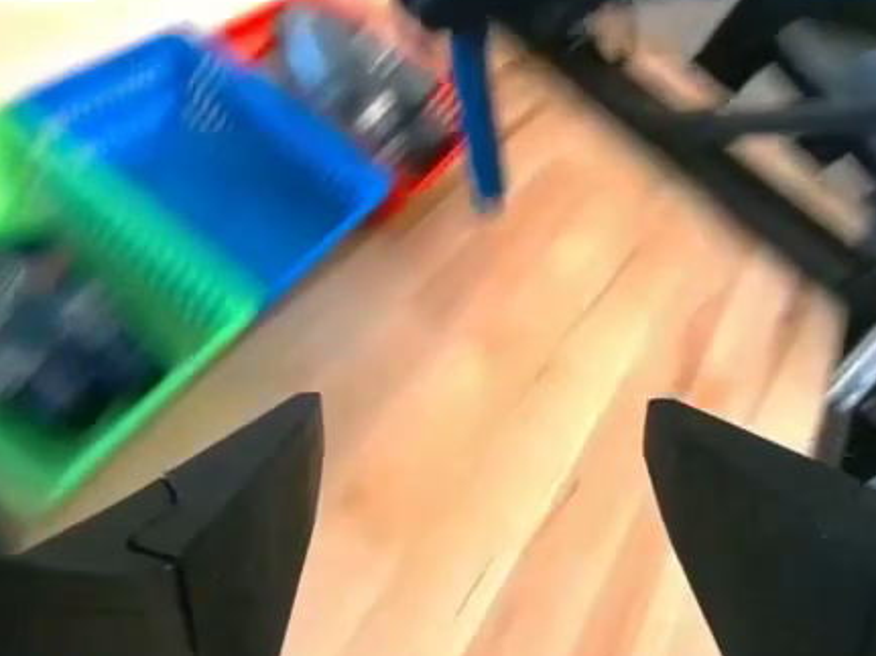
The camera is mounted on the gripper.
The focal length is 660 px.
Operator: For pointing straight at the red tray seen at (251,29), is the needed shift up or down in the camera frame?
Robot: Up.
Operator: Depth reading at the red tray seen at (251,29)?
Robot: Maybe 40.1 cm.
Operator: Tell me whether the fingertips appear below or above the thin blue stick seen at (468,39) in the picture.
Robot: In the picture, the fingertips are below the thin blue stick seen at (468,39).
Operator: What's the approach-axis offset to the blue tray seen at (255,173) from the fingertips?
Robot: 29.1 cm ahead.
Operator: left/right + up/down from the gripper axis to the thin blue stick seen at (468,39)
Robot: Go 0.1 cm right and 6.3 cm up.
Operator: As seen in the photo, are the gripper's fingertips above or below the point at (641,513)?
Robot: In the photo, the gripper's fingertips are above the point at (641,513).
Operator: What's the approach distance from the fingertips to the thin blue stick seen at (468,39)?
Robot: 9.9 cm forward.
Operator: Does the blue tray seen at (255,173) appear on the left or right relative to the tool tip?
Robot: Left, no doubt.
